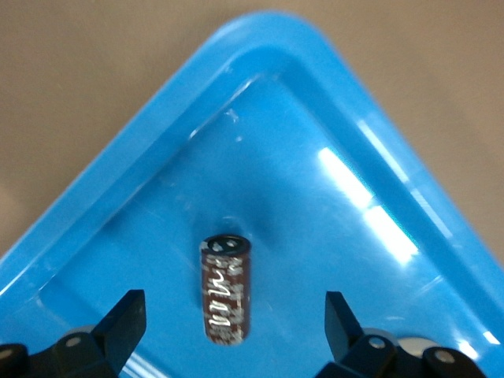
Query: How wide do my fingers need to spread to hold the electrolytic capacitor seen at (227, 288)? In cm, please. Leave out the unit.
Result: 2.9
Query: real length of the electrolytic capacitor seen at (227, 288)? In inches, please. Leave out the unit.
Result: 2.8
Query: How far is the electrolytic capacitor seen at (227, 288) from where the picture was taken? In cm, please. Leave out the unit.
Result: 17.9
